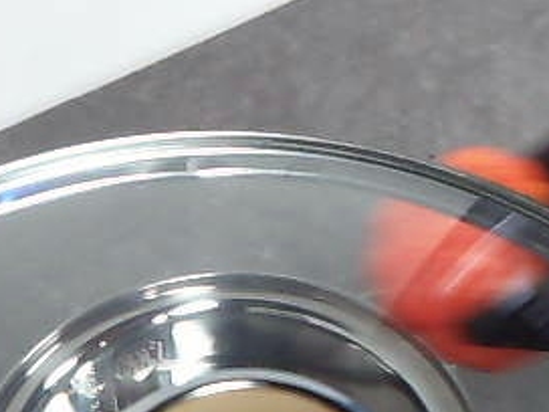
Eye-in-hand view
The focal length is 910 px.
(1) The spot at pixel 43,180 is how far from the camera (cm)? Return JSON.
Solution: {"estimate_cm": 23.9}
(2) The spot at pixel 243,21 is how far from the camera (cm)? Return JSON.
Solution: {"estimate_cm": 102.3}
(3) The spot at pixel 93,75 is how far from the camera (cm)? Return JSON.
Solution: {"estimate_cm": 91.5}
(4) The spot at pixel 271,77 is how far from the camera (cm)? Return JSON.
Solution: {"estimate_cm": 93.3}
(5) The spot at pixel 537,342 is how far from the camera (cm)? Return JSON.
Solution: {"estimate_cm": 24.6}
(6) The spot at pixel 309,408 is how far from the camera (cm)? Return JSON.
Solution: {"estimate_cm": 10.9}
